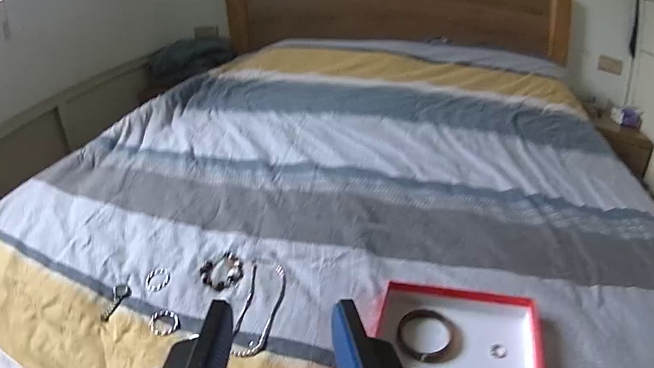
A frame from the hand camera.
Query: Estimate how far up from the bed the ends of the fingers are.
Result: 27.1 cm
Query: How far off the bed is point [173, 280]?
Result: 0.0 cm
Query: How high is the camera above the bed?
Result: 37.5 cm
